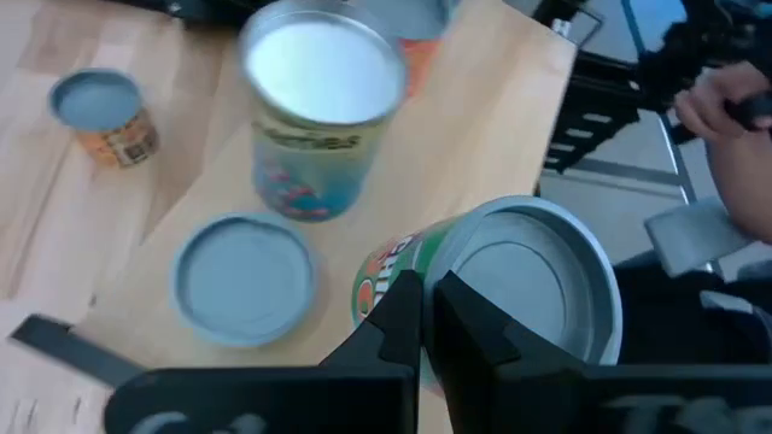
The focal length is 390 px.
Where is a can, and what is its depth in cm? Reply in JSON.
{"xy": [322, 60], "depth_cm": 15.0}
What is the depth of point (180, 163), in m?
0.366
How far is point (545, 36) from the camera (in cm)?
34.7
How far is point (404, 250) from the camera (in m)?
0.128
